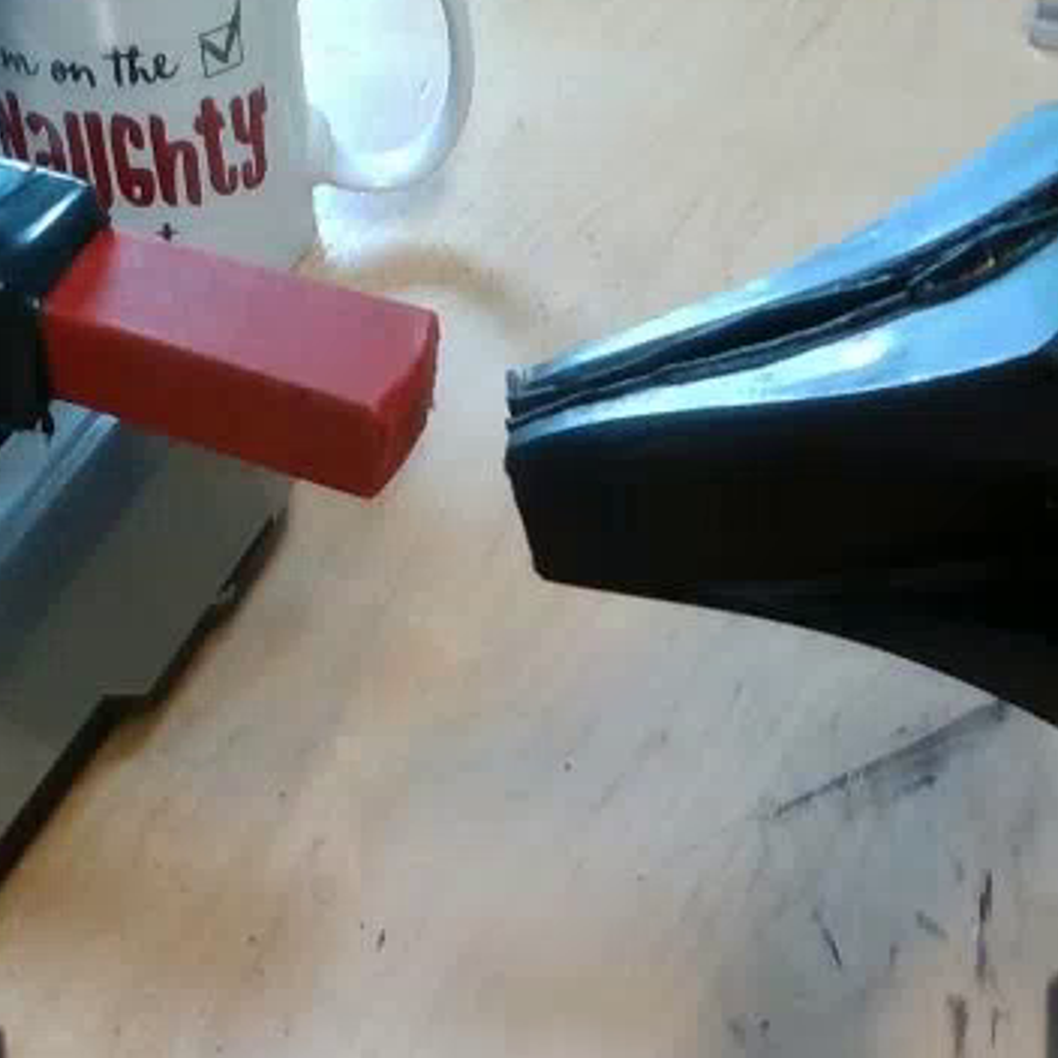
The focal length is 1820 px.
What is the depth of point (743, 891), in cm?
35.3
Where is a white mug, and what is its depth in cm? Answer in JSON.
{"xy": [142, 91], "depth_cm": 41.7}
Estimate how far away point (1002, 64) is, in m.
0.542
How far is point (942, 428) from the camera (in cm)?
18.2
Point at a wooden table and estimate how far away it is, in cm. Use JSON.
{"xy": [488, 948], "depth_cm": 34.5}
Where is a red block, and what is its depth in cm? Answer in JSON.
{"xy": [247, 362], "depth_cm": 21.9}
